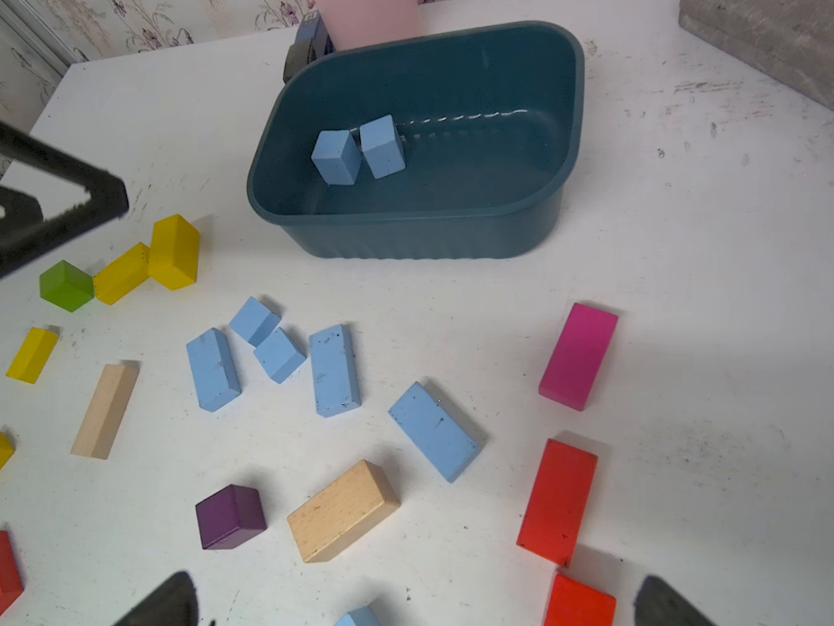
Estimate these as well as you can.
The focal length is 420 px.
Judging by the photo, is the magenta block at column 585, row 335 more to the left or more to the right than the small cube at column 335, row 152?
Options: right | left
right
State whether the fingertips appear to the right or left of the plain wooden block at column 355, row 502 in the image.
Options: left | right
right
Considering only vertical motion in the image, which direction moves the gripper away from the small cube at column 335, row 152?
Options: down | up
down
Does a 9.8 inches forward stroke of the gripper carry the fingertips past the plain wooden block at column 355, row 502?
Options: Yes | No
Yes
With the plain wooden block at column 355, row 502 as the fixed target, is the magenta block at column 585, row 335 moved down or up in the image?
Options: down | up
down
